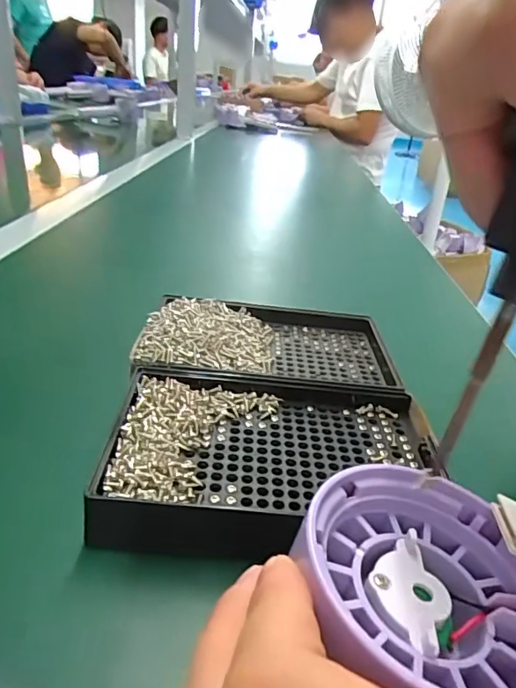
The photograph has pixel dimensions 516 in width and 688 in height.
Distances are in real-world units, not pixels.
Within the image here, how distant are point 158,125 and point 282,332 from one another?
93.24 inches

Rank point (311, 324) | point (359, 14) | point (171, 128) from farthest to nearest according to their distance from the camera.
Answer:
1. point (171, 128)
2. point (359, 14)
3. point (311, 324)

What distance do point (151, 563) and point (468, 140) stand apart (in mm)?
165

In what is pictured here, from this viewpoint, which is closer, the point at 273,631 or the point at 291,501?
the point at 273,631

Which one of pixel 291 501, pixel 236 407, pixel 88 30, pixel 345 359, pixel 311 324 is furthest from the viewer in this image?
pixel 88 30

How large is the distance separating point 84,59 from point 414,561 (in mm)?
2866

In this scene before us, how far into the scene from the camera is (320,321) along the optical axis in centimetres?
33.5

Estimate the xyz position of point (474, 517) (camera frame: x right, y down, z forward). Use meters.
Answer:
(0.059, 0.047, 0.139)

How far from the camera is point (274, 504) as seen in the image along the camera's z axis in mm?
193

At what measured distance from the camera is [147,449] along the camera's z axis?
20.4 centimetres

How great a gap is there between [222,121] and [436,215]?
30.01 inches

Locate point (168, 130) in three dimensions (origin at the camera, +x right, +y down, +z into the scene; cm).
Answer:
(-42.7, -102.1, 246.0)

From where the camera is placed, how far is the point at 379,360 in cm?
30.6

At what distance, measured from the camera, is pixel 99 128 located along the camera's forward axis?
146.7cm

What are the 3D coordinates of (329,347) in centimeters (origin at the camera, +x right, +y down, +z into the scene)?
(4.4, 0.2, 31.6)

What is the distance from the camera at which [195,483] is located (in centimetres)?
19.6

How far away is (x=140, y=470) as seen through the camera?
193mm

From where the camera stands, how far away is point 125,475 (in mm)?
191

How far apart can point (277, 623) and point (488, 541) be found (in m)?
0.075

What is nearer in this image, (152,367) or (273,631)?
(273,631)

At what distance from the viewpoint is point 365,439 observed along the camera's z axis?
235 mm

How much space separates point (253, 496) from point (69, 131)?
152.3cm

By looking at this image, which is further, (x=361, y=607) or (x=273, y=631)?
(x=361, y=607)
